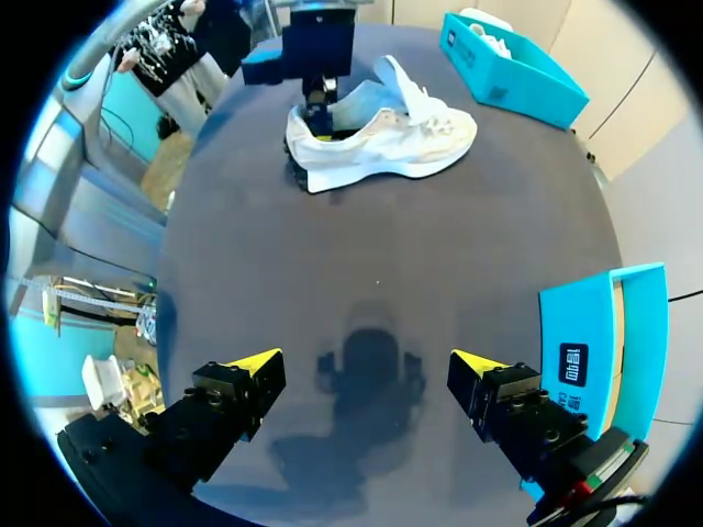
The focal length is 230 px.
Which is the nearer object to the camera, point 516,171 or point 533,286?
point 533,286

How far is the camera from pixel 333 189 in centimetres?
31.9

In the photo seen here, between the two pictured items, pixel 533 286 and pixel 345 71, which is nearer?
pixel 345 71

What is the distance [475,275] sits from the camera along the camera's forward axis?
287mm

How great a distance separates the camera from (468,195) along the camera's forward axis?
0.31 meters

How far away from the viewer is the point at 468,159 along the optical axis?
328mm

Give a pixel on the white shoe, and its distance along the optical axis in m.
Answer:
(383, 138), 0.240 m

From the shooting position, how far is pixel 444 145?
276 mm

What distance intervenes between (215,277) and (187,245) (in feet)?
0.32

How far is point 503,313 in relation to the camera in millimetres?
275

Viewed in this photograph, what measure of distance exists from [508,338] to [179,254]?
537 mm

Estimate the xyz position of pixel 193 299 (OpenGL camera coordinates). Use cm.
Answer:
(-27.3, -4.6, -28.8)

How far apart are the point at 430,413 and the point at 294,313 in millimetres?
219

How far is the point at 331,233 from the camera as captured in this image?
0.998ft

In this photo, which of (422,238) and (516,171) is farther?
(516,171)

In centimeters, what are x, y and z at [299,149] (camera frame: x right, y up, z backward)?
(-8.4, 14.8, -24.9)

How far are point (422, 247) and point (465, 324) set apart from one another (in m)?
0.12

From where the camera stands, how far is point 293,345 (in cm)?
27.3
